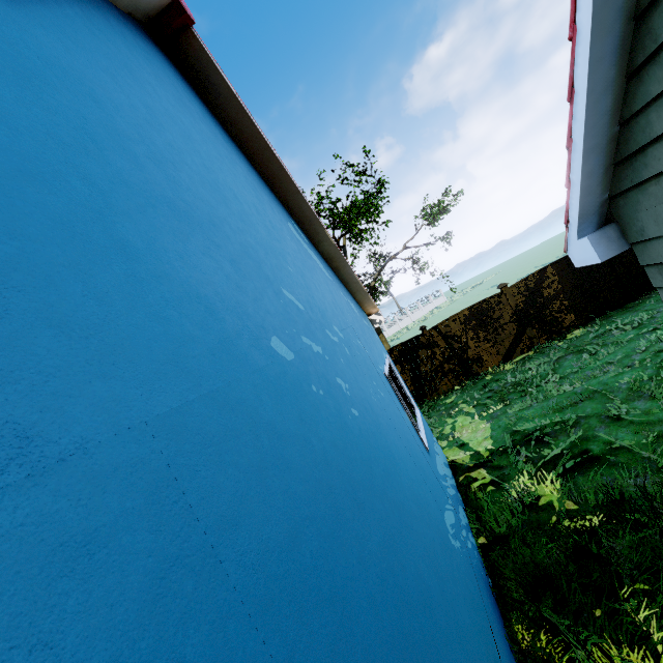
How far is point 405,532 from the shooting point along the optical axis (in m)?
2.16

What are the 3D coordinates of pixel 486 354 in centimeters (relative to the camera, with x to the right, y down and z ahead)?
(555, 84, 1188)

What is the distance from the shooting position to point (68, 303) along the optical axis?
0.78 m

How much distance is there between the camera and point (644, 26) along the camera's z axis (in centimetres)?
222

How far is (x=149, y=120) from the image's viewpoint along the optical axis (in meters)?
1.79

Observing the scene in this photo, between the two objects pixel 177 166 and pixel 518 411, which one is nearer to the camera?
pixel 177 166

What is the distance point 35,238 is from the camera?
2.57 feet

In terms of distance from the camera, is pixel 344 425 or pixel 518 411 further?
pixel 518 411

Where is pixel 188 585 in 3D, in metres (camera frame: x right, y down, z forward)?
(-0.30, 0.53, 0.69)

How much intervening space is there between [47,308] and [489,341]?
502 inches

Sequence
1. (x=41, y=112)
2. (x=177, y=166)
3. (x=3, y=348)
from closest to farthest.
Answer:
(x=3, y=348) < (x=41, y=112) < (x=177, y=166)

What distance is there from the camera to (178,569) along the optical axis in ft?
2.27

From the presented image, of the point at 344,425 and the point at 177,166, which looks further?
the point at 344,425

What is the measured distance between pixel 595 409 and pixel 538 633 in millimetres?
4717

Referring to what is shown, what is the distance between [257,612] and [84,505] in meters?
0.51

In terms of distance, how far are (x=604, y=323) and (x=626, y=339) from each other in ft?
7.00

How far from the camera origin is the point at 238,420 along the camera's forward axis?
1146mm

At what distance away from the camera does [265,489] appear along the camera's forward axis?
109 cm

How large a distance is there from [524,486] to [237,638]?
6.42m

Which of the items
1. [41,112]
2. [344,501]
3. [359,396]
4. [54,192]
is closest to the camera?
[54,192]

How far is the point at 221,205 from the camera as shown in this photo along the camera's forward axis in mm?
2152

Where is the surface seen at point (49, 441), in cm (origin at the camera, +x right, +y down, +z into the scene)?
(-51, 20, 60)

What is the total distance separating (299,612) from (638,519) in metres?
5.30
